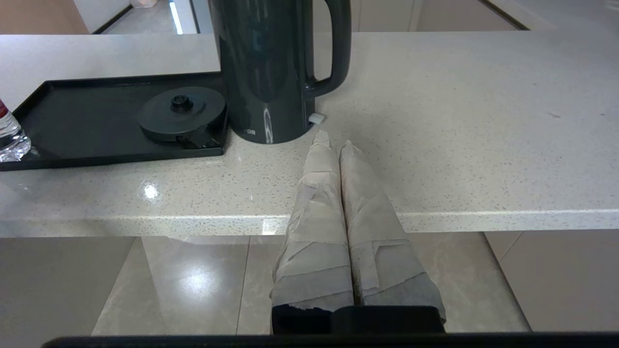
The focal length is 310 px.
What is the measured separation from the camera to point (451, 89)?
0.58 metres

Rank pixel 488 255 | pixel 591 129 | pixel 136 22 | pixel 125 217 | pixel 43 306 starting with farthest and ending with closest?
pixel 136 22 → pixel 488 255 → pixel 43 306 → pixel 591 129 → pixel 125 217

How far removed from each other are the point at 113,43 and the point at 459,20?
1.32m

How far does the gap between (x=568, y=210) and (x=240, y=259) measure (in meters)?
1.08

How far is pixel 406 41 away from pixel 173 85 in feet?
1.75

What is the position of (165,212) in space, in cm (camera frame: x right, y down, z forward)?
(-17.1, 4.3, 36.6)

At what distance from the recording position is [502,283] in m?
1.18

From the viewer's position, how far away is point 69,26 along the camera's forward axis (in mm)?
2436

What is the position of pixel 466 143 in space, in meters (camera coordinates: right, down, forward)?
(0.237, -0.050, 0.470)

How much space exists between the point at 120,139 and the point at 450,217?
0.47 metres

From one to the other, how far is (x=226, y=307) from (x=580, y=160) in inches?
43.08

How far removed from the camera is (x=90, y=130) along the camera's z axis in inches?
18.80

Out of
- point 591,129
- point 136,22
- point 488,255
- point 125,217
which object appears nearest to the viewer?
point 125,217

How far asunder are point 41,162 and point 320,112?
0.40m

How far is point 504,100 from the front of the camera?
0.56 meters

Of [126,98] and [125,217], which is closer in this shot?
[125,217]

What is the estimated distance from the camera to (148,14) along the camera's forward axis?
11.485ft

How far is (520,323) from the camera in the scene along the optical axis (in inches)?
43.00

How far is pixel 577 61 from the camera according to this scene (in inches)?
25.97

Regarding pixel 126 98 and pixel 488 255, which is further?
pixel 488 255

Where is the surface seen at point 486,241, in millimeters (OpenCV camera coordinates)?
(733, 273, 1292)

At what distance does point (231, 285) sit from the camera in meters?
1.17

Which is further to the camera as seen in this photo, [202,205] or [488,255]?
[488,255]
